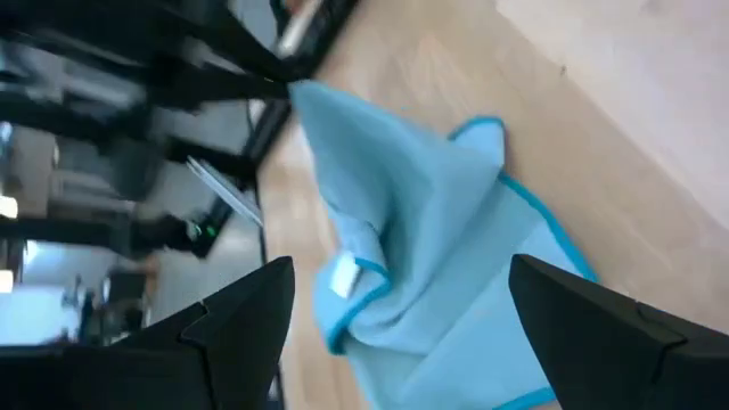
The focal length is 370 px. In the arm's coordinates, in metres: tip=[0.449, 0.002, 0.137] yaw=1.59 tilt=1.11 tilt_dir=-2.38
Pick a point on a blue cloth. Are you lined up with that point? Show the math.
Blue cloth: pixel (433, 262)
Where the gripper would land, going straight down: (607, 300)
Offset right in the image: about -0.096 m
Offset up in the image: about 0.034 m
Image right, in the arm's axes = (cos(yaw), sin(yaw)) = (cos(1.59), sin(1.59)) = (-0.019, 1.000)
Image up, in the arm's axes = (-sin(yaw), cos(yaw)) = (-1.000, -0.019)
Move = offset right * image right + offset up * image up = -0.096 * (-0.019, 1.000) + 0.034 * (-1.000, -0.019) = (-0.032, -0.097) m
Goal = tip + move = (0.449, 0.002) + (-0.032, -0.097) = (0.417, -0.095) m
Length of the move = sqrt((-0.032)^2 + (-0.097)^2) = 0.102 m
Lined up (within 0.02 m)? 0.102 >= 0.02, so no
